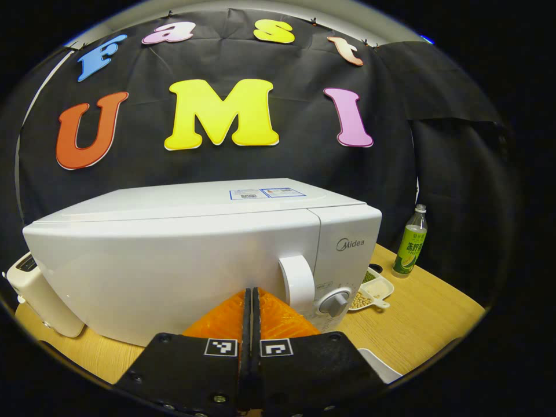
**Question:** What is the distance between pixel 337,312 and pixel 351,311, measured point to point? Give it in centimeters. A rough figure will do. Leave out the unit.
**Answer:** 18

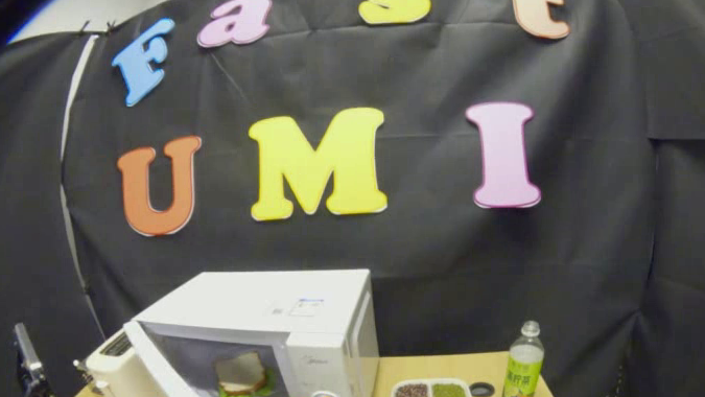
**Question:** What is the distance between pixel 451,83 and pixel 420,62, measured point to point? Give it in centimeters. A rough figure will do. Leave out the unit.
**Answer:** 10

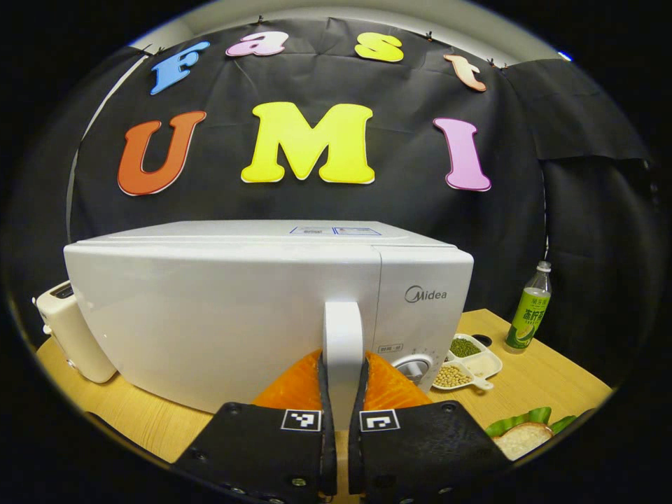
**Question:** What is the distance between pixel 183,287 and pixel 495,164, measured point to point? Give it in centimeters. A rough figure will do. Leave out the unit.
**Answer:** 81

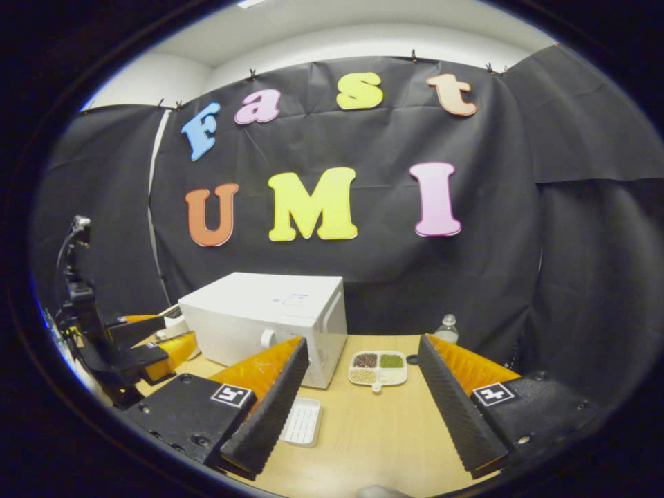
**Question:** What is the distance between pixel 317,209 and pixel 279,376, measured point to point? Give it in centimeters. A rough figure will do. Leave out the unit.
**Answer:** 77

